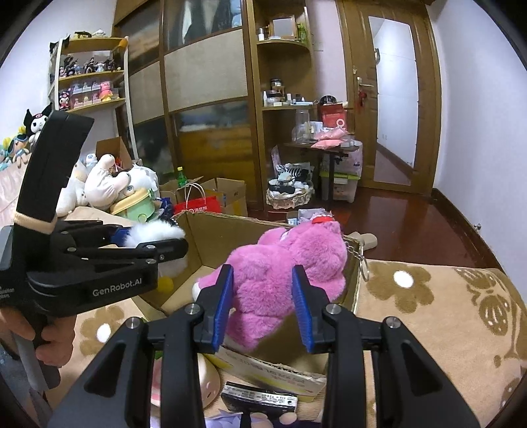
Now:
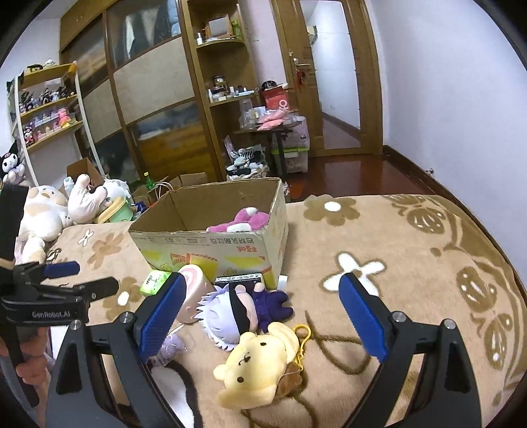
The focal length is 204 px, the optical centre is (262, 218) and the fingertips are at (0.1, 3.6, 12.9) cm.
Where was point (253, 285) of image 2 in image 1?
[281, 413]
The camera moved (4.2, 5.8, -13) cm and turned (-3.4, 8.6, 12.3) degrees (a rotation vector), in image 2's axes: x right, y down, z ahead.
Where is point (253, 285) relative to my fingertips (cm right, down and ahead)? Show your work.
Same point in image 1: (281, 413)
Lens distortion: too large to triangulate
Depth by eye ~ 24.9 cm
Right of the camera ~ -1.1 cm
Down from the camera ~ 8.5 cm
Offset = (right, down, depth) - fingertips = (-1.1, 8.5, 24.9) - (0.1, 3.6, 12.9) = (-1.2, 4.9, 12.0) cm
Between the fingers? no
